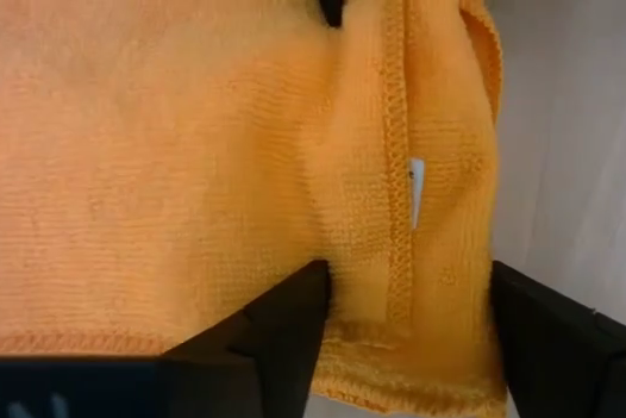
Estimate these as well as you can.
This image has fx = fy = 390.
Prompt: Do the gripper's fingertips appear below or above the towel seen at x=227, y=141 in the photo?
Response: below

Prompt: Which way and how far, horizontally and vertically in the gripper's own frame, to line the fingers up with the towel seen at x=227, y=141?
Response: left by 5cm, up by 4cm

